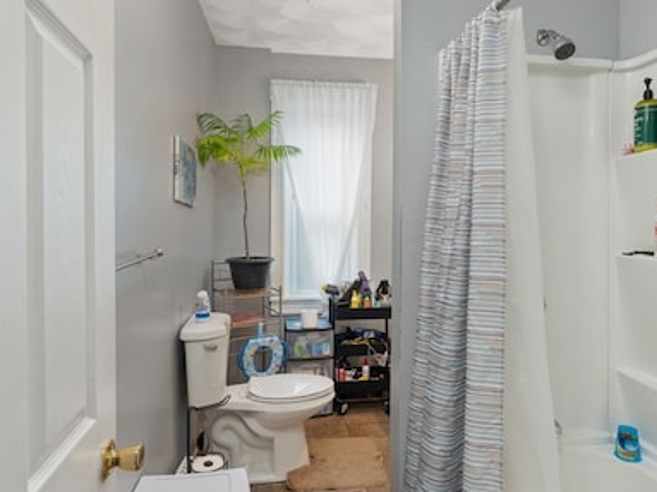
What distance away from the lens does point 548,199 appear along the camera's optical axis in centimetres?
167

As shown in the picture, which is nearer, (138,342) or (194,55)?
(138,342)

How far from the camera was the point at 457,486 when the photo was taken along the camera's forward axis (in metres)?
1.30

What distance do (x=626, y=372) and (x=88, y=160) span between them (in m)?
1.85

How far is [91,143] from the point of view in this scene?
71 cm

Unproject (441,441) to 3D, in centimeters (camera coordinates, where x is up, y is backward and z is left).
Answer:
(-59, -130, -34)

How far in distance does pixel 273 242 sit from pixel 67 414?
2740 mm

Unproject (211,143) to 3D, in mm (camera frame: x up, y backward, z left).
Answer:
(615, -2607, 686)

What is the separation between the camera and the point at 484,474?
1164 mm

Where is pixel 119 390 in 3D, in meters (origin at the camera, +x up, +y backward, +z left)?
(-0.44, -1.36, 0.64)

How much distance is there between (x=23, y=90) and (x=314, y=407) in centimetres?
202

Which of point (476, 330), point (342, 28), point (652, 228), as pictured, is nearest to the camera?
point (476, 330)

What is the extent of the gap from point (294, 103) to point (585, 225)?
7.46 ft

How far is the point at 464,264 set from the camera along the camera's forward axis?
127 centimetres

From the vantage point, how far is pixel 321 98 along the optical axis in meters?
3.30

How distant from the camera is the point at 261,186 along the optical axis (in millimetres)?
3337

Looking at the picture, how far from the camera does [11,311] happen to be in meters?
0.47

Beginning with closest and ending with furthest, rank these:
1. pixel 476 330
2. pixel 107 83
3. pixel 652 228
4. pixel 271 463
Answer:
1. pixel 107 83
2. pixel 476 330
3. pixel 652 228
4. pixel 271 463

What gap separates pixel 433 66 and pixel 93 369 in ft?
4.84

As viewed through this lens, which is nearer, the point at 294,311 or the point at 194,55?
the point at 194,55

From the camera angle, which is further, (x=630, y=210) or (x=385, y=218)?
(x=385, y=218)

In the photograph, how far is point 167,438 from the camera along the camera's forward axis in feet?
6.40

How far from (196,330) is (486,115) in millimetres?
1639
